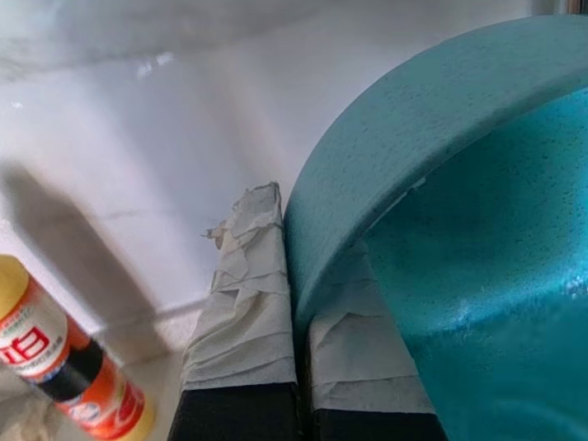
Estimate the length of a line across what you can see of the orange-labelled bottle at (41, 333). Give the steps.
Physical size ≈ 4.8 cm
Opposite edges: (13, 368), (61, 310)
Size in the image = √((61 - 13)² + (368 - 310)²) = 75 px
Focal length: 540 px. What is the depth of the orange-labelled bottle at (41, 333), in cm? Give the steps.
Distance = focal length × physical size / size in the image = 540 × 4.8 / 75 = 34.6 cm
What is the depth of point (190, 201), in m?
0.408
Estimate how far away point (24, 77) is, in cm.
33.2
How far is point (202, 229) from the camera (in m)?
0.428
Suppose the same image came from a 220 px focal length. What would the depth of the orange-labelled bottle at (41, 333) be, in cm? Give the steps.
Distance = focal length × physical size / size in the image = 220 × 4.8 / 75 = 14.1 cm
